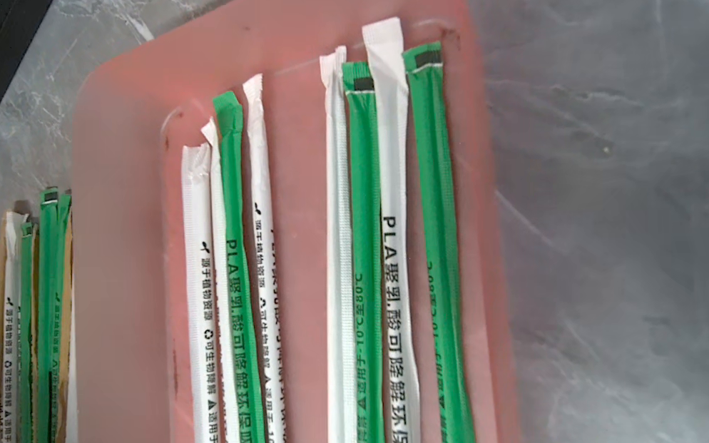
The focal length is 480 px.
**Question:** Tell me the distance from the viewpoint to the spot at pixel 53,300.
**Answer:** 30.6 centimetres

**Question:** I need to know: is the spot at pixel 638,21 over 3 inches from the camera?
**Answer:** yep

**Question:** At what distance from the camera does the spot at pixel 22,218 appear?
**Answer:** 32.7 centimetres

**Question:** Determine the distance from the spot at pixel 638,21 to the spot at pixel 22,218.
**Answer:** 36.4 centimetres

